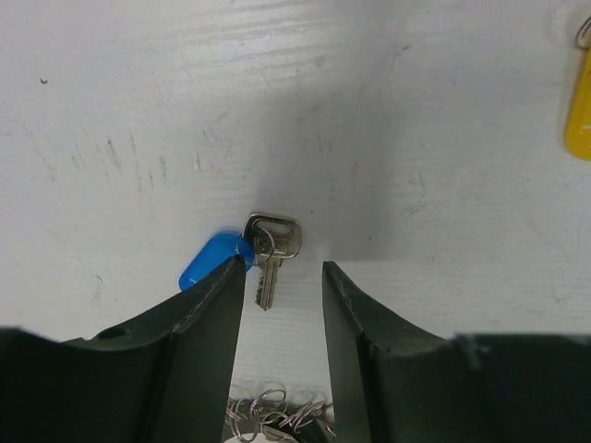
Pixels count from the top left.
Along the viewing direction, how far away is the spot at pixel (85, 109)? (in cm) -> Roughly 14.1 cm
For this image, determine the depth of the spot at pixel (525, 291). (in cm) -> Roughly 15.4 cm
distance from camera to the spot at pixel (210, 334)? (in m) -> Roughly 0.094 m
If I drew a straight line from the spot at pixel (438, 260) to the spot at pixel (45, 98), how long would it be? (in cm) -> Roughly 17.1 cm
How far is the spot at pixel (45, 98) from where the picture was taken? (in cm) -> Roughly 14.1 cm
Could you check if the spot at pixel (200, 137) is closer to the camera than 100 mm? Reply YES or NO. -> NO
